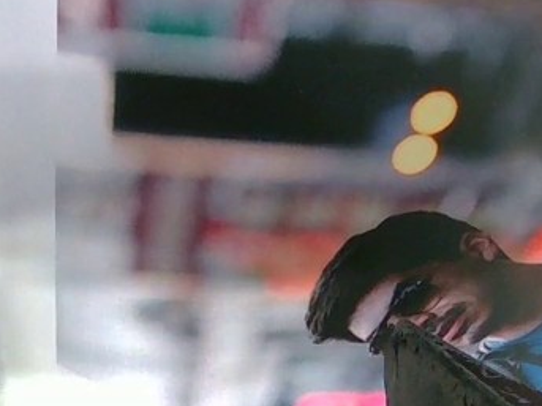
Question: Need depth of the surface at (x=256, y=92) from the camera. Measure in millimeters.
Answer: Roughly 120 millimeters.

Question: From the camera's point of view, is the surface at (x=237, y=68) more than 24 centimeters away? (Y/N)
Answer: N

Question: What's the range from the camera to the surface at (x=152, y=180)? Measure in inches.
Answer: I'd say 5.0 inches.

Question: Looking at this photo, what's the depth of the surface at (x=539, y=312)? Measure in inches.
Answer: Close to 6.5 inches.

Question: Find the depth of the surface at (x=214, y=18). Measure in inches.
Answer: 4.4 inches.

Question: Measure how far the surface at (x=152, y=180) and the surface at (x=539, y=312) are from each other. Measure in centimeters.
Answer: I'd say 9.7 centimeters.

